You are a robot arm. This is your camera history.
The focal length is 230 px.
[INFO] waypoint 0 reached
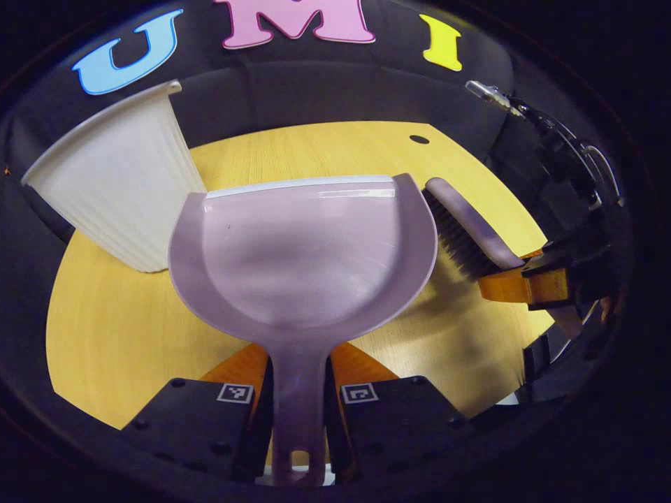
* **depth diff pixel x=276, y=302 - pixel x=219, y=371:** 7.0 centimetres
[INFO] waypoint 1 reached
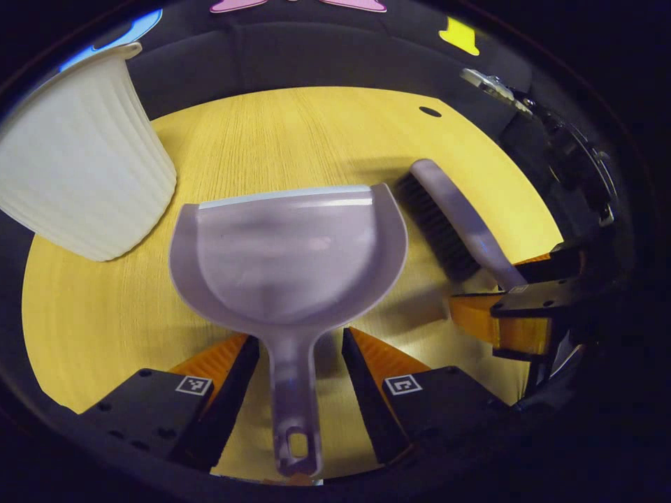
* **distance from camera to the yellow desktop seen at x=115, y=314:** 14.4 centimetres
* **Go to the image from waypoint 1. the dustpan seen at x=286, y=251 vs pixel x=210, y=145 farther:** pixel x=210, y=145
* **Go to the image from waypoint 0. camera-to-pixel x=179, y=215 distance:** 14.5 centimetres
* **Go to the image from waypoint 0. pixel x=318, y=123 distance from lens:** 46.6 centimetres
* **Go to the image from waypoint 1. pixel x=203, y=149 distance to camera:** 25.1 centimetres
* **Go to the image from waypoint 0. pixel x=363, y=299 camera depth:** 16.0 centimetres
